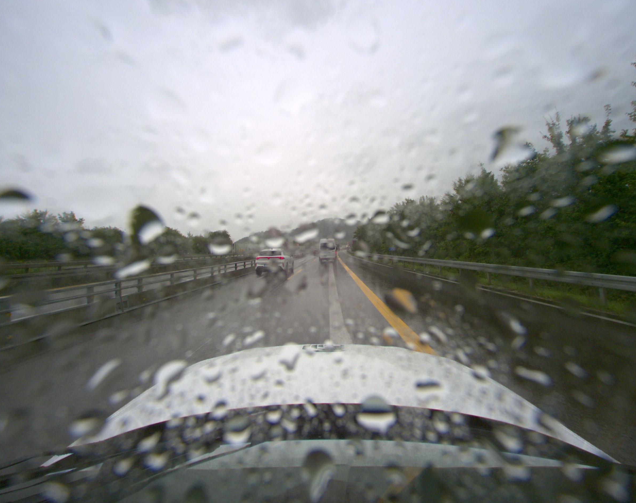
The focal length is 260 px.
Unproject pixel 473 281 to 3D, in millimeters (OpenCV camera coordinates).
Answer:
(6734, 1260, 11093)

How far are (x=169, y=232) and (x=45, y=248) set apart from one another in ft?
92.5

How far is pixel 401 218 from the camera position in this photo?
104 feet

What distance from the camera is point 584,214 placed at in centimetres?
966

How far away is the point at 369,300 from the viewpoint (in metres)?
7.51

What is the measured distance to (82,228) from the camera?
4022 centimetres

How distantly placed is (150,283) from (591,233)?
15668 millimetres

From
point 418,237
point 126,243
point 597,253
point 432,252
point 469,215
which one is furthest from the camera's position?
point 126,243

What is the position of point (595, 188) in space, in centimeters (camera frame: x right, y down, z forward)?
(1013, -226, 925)

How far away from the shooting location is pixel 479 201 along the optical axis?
16.2 m

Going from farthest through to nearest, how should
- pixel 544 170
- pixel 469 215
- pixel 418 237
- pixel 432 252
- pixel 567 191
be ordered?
pixel 418 237, pixel 432 252, pixel 469 215, pixel 544 170, pixel 567 191

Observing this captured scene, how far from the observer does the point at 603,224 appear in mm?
9143

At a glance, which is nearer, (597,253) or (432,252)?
(597,253)

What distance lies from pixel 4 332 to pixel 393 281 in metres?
22.7

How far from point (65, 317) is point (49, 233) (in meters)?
45.8

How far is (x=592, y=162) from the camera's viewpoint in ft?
32.5

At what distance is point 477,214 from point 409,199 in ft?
52.0

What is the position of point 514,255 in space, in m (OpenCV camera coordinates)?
(10.36, 0.19, 13.43)

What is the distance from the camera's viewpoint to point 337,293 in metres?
8.83

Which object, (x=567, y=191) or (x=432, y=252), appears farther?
(x=432, y=252)

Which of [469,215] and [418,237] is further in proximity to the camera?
[418,237]

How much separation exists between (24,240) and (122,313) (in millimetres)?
40639

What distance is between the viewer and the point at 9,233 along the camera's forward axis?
31.8 m
